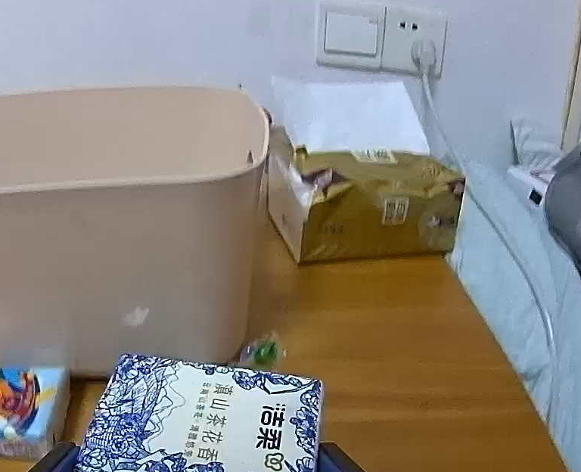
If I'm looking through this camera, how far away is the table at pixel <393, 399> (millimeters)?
Estimated at 290 mm.
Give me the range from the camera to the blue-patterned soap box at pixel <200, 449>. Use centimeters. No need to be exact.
Roughly 12 cm from the viewpoint.
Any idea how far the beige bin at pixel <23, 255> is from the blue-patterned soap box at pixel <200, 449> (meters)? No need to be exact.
About 0.15 m, straight-line.
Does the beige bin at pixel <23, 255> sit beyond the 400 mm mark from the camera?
No
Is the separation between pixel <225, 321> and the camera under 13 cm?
No
